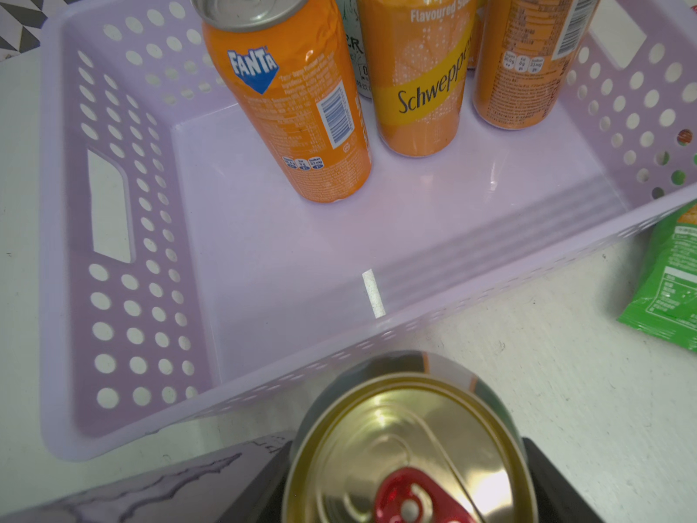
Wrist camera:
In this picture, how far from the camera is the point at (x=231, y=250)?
That's 23.8 centimetres.
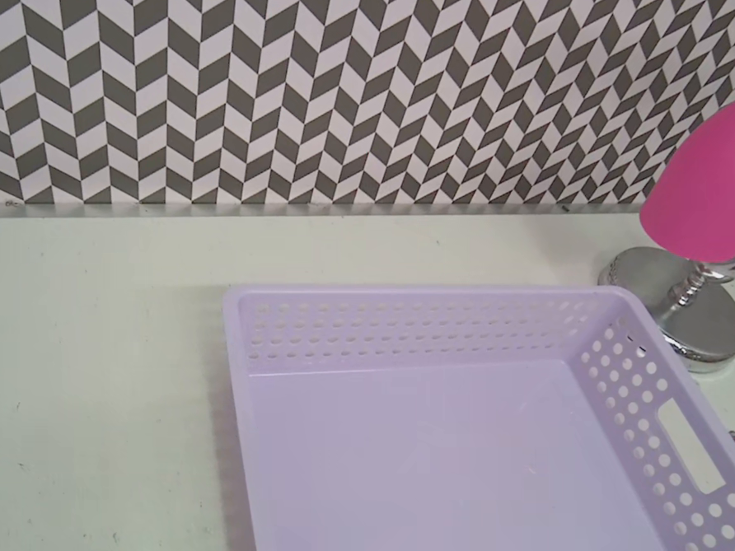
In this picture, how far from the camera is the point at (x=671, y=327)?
That's 60.7 centimetres.
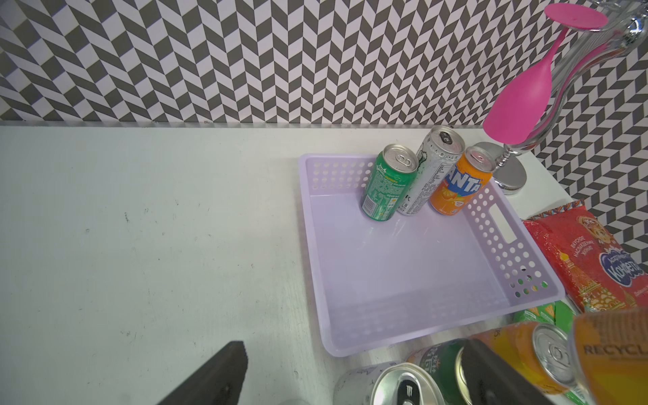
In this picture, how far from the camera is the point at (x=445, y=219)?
That's 44.6 centimetres.
